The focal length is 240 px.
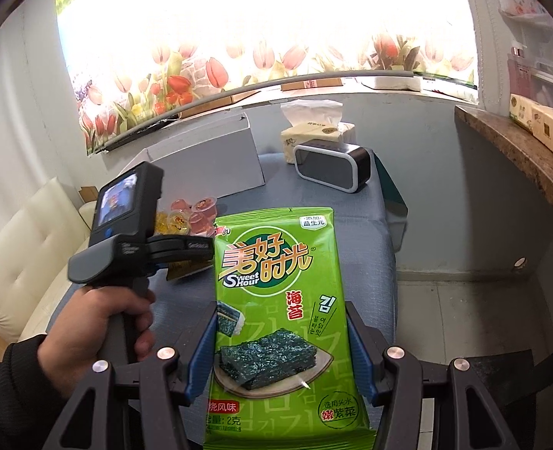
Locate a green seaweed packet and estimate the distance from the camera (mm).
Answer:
[279, 307], 107 mm

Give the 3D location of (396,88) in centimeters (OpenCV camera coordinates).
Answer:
(33.5, -39.8, 53.1)

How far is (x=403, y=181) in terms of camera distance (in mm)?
634

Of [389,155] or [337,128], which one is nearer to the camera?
[337,128]

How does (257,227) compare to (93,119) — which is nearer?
(257,227)

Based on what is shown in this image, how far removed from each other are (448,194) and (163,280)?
78.2cm

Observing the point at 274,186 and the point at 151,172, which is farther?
the point at 274,186

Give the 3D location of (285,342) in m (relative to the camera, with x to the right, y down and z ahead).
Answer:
(0.004, 0.052, 0.096)

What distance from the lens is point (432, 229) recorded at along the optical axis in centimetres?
69.3

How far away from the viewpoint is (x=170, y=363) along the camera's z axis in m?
0.067

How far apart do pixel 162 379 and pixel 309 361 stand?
6.2 centimetres

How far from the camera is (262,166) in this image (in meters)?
0.540

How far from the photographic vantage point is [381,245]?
0.276m

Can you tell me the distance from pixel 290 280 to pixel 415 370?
0.072 metres

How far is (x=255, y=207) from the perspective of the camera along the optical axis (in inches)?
15.85

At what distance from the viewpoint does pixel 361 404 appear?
7.7 centimetres

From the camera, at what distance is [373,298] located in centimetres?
22.0
